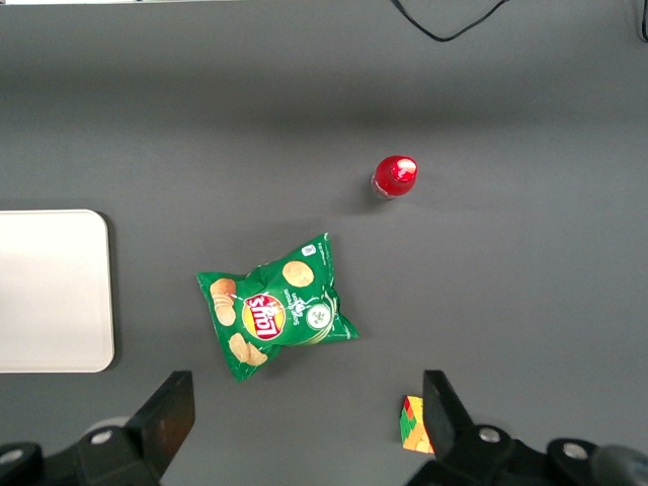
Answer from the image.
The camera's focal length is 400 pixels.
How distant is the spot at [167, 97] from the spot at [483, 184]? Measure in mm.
477
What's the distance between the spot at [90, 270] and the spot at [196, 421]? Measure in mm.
288
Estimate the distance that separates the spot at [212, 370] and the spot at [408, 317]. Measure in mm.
308
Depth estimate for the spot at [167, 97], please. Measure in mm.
590
